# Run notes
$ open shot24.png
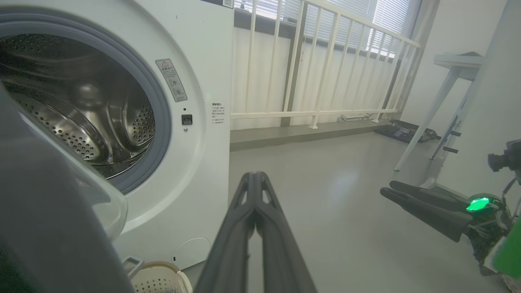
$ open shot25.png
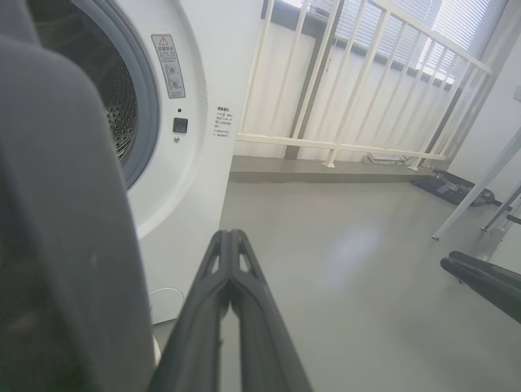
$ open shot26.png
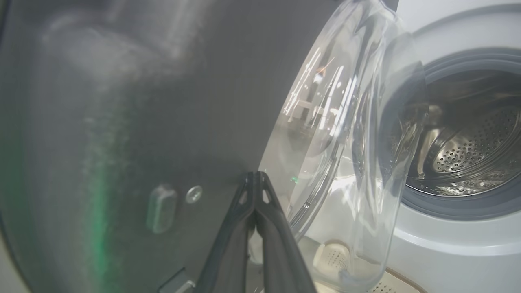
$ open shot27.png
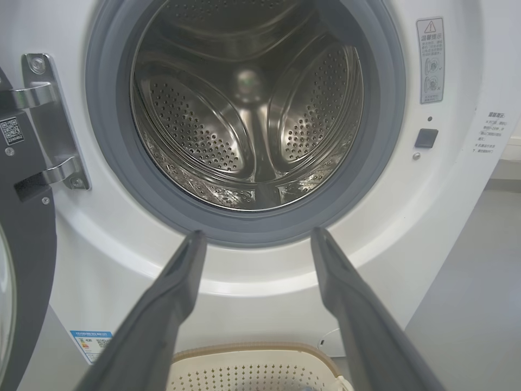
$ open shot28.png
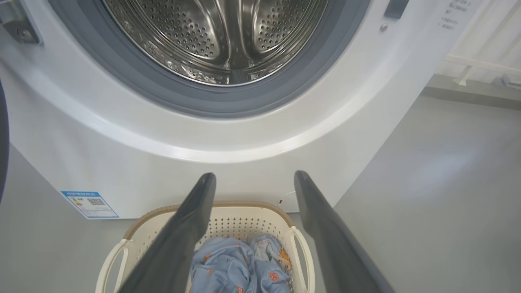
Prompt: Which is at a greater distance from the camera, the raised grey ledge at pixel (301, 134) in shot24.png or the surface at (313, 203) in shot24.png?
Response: raised grey ledge at pixel (301, 134) in shot24.png

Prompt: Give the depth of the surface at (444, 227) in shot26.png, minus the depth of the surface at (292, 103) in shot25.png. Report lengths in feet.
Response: -4

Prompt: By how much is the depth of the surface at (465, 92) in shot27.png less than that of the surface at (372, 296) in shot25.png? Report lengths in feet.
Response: 2

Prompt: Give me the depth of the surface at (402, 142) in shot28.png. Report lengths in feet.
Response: 3

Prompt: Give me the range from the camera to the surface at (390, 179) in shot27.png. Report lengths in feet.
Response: 1

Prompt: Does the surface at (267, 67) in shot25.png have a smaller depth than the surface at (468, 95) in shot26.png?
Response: no

